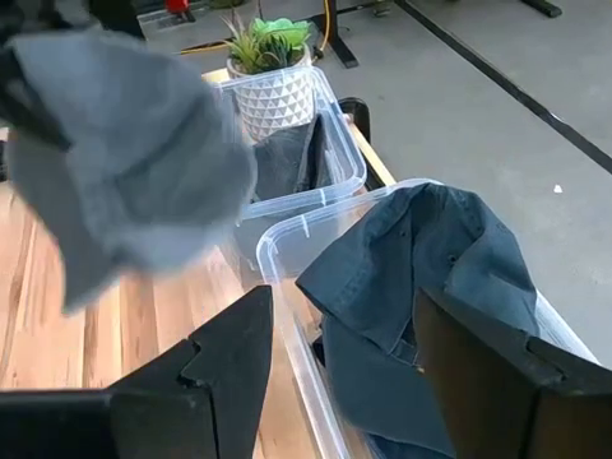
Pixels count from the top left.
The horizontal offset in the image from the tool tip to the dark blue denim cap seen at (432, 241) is 3.6 inches to the right.
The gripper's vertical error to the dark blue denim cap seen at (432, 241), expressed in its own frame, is 2.9 inches down.
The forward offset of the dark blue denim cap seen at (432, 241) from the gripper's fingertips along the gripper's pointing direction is 8.7 inches.
